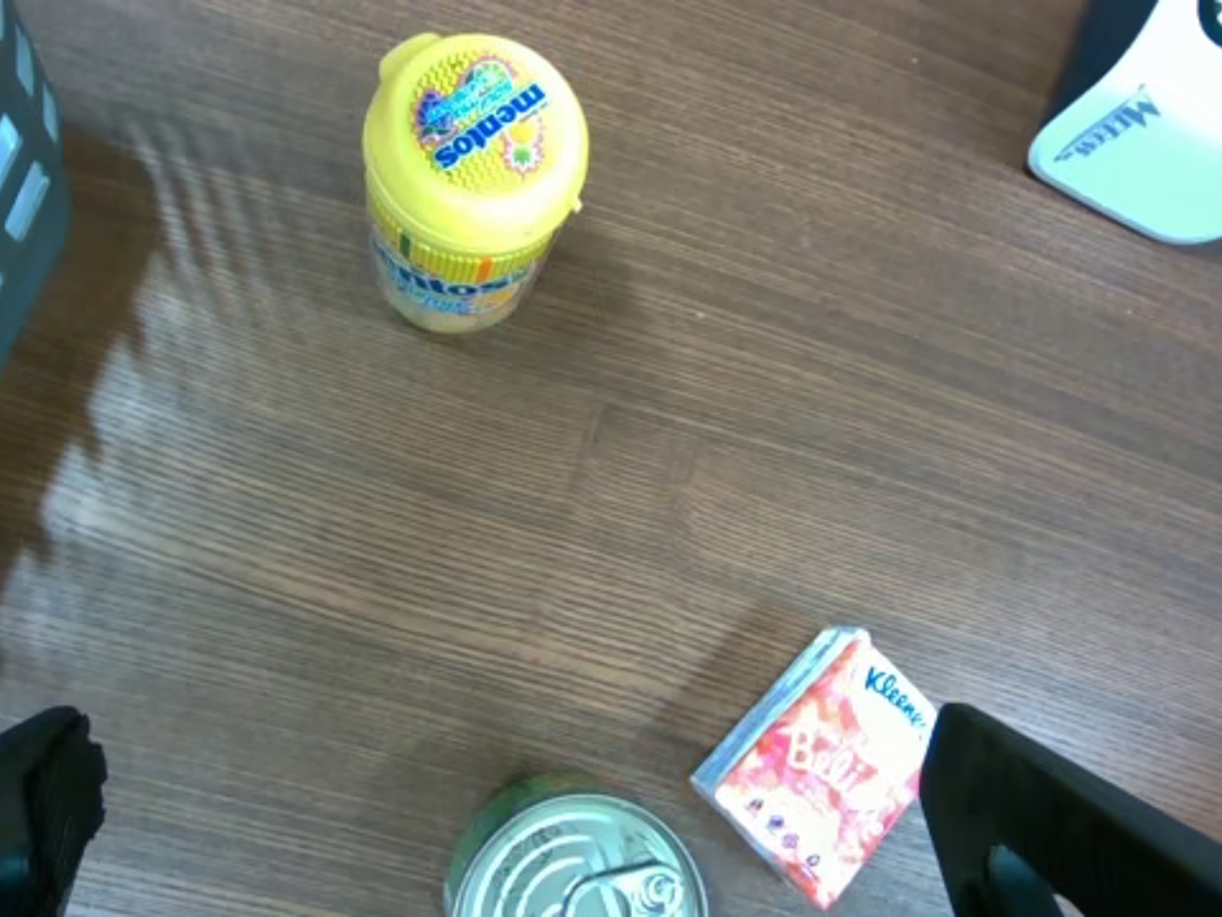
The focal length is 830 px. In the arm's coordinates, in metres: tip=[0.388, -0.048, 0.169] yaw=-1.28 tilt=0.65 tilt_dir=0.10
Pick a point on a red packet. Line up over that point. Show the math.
Red packet: at (808, 775)
Where the gripper would land: (429, 658)
Gap right in the image ≈ 0.115 m
Gap up in the image ≈ -0.034 m
Image right, in the arm's axes = (cos(yaw), sin(yaw)) = (cos(-1.28), sin(-1.28)) = (0.287, -0.958)
Image up, in the arm's axes = (-sin(yaw), cos(yaw)) = (0.958, 0.287)
Move = gap right × image right + gap up × image up = 0.115 × (0.287, -0.958) + (-0.034) × (0.958, 0.287) = (0.000, -0.120) m
New position = tip + move = (0.388, -0.048) + (0.000, -0.120) = (0.388, -0.168) m
Distance to move = √(0.000² + (-0.120)²) = 0.120 m
Lined up before the move (within 0.02 m)? 0.120 ≥ 0.02, so no
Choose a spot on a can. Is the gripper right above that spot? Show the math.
Can: at (474, 118)
Where the gripper would land: (429, 658)
Gap right in the image ≈ 0.002 m
Gap up in the image ≈ 0.133 m
Image right, in the arm's axes = (cos(yaw), sin(yaw)) = (cos(-1.28), sin(-1.28)) = (0.287, -0.958)
Image up, in the arm's axes = (-sin(yaw), cos(yaw)) = (0.958, 0.287)
Move = gap right × image right + gap up × image up = 0.002 × (0.287, -0.958) + 0.133 × (0.958, 0.287) = (0.128, 0.036) m
New position = tip + move = (0.388, -0.048) + (0.128, 0.036) = (0.516, -0.012) m
Distance to move = √(0.128² + 0.036²) = 0.133 m
Lined up (within 0.02 m)? 0.133 ≥ 0.02, so no
